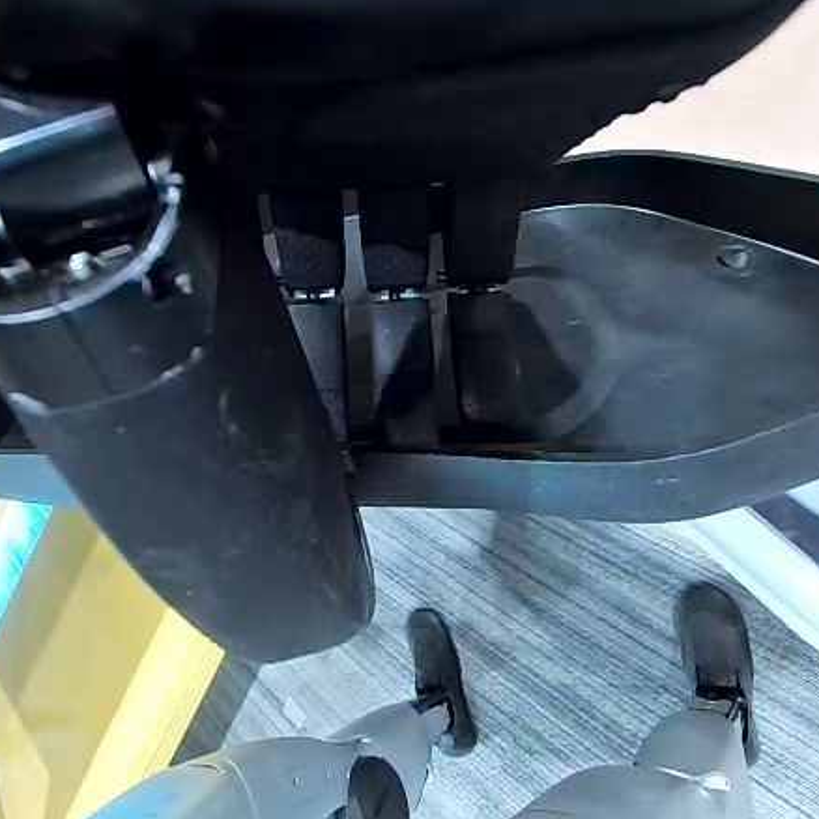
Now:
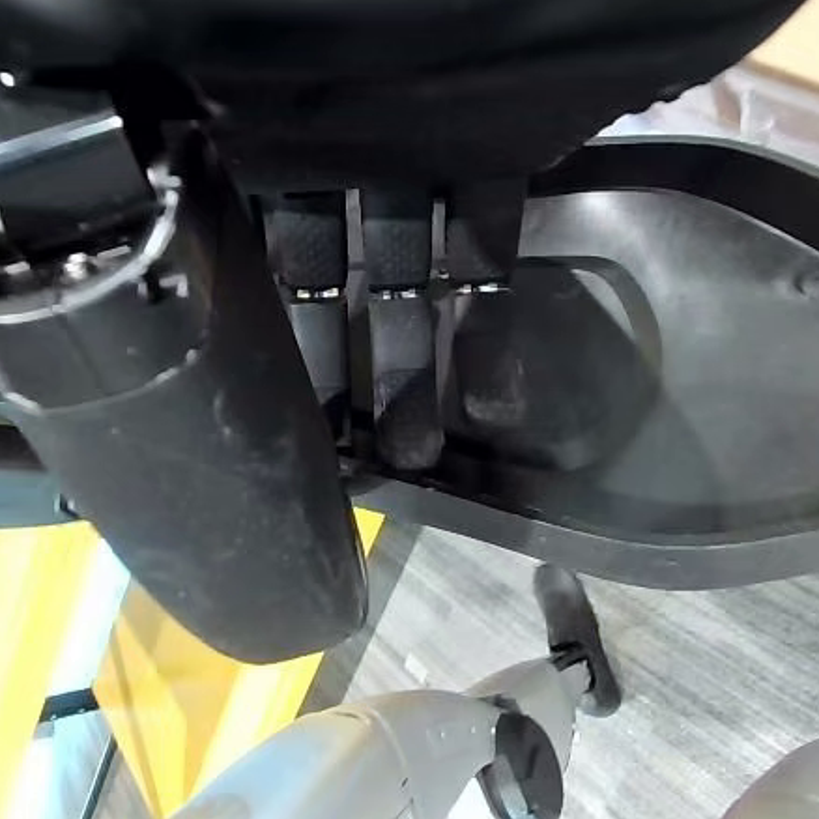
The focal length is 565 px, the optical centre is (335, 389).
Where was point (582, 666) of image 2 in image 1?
[443, 708]
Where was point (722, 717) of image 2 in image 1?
[560, 754]
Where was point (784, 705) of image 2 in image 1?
[610, 743]
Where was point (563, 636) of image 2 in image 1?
[429, 679]
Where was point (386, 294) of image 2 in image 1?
moved
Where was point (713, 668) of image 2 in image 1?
[554, 708]
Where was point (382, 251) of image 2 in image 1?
moved
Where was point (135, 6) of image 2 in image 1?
on the gripper
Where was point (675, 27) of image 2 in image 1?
on the gripper
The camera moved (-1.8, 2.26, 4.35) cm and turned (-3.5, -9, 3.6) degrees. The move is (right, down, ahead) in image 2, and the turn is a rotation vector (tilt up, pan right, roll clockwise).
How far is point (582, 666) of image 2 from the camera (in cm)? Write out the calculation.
In image 1: (443, 708)
Lens distortion: small
With the camera's turn undone = (443, 708) rotated by (3.5, 9, -3.6) degrees = (553, 667)
Parallax in x = 553 - 582 = -29 px
Pixels from centre = 553 - 335 = 218 px
Depth = (focal length * move right - pixels from centre * move ahead) / parallax = (565 * (-1.8) - 218 * 4.35) / (-29) = (-1017 - 948.3) / (-29) = -1965.3 / (-29) = 67.8 cm
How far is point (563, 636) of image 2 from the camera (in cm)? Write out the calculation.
In image 1: (429, 679)
Lens distortion: small
With the camera's turn undone = (429, 679) rotated by (3.5, 9, -3.6) degrees = (537, 638)
Parallax in x = 537 - 563 = -26 px
Pixels from centre = 537 - 335 = 202 px
Depth = (focal length * move right - pixels from centre * move ahead) / parallax = (565 * (-1.8) - 202 * 4.35) / (-26) = (-1017 - 878.7) / (-26) = -1895.7 / (-26) = 72.9 cm
